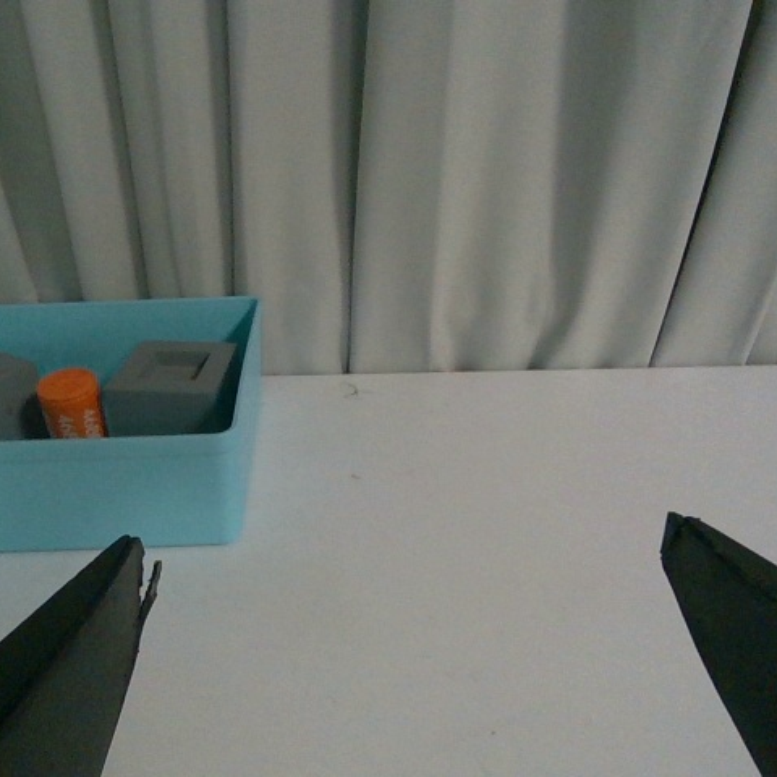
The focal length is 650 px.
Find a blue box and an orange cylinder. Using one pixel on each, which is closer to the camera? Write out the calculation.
Blue box: pixel (143, 501), depth ≈ 44.9 cm
Orange cylinder: pixel (68, 392), depth ≈ 50.1 cm
Compare the depths: 44.9 < 50.1
Closer to the camera: blue box
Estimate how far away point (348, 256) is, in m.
0.628
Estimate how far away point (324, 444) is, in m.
0.591
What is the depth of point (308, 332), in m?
0.674
